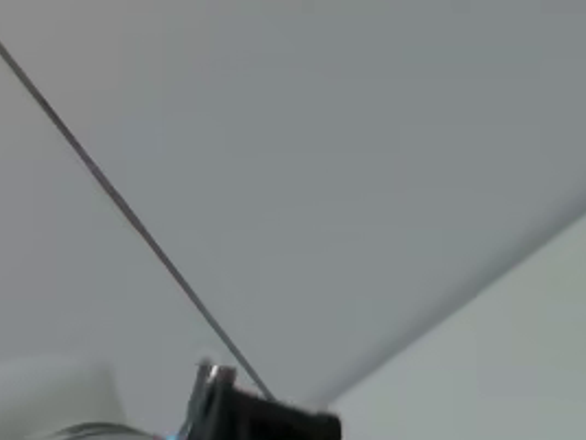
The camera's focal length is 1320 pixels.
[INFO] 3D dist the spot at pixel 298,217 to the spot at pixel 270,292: 0.05 meters
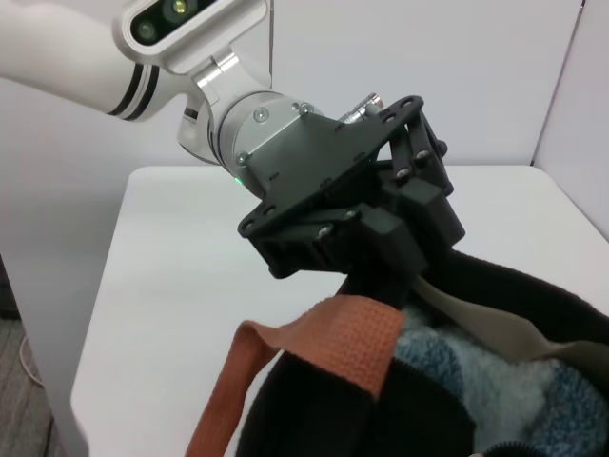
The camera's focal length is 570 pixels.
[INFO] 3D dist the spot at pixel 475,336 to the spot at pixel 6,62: 0.31 meters
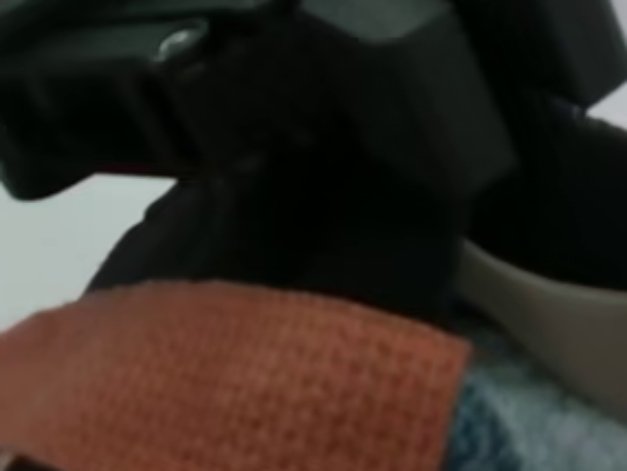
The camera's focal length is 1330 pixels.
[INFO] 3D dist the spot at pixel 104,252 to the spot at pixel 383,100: 0.44 meters
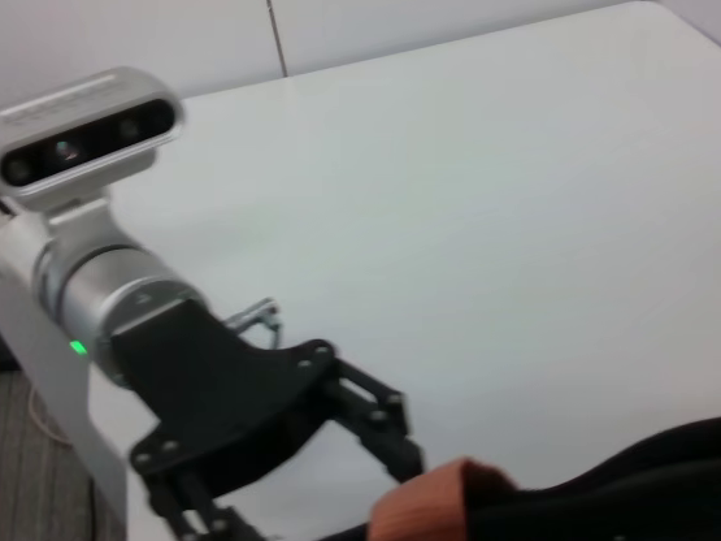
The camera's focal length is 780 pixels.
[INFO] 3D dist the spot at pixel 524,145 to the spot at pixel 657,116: 0.12 meters
